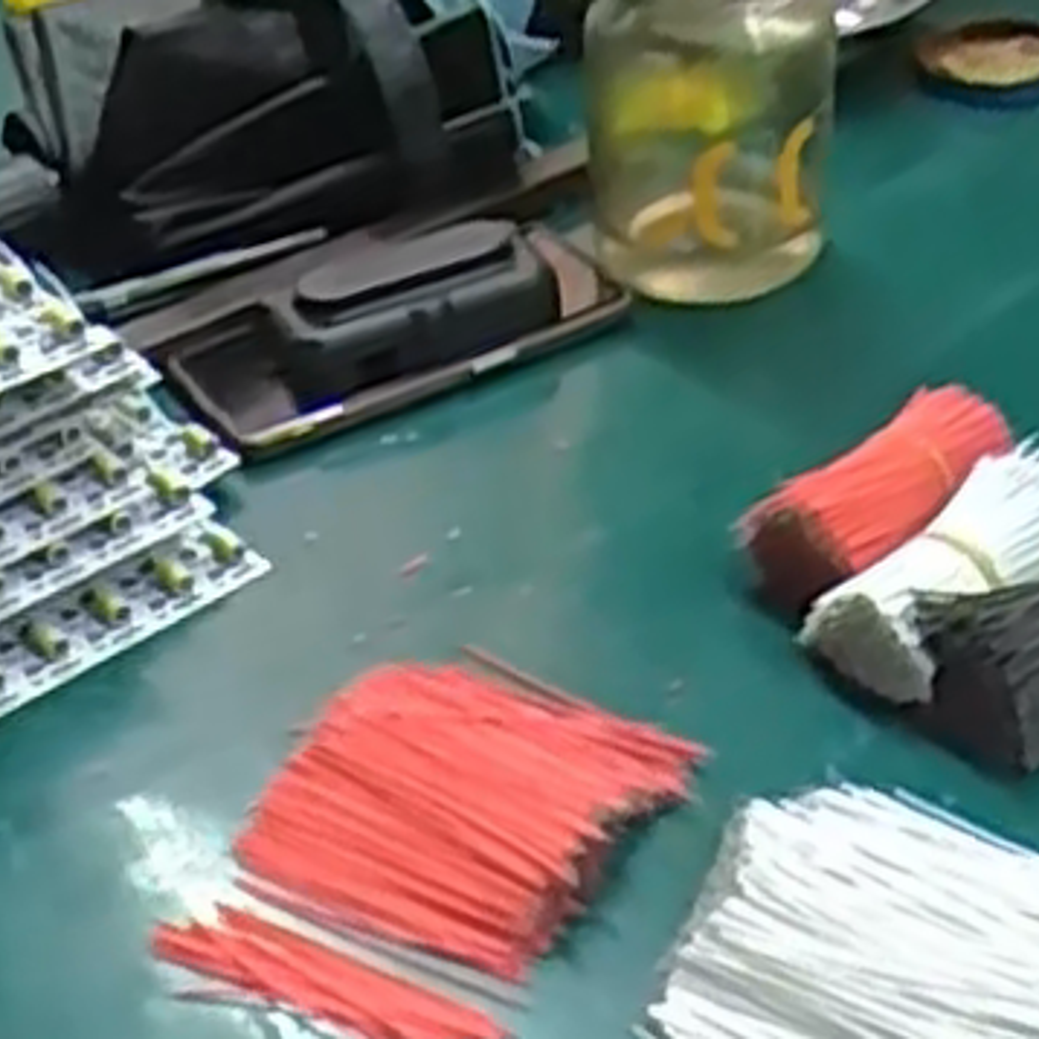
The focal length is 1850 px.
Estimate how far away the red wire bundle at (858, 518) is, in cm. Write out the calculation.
Edges: (753, 591), (998, 408)
True size ≈ 9.3 cm
Size in pixels = √((998 - 753)² + (591 - 408)²) = 306 px
Distance = focal length × true size / size in pixels = 1850 × 9.3 / 306 = 56.2 cm
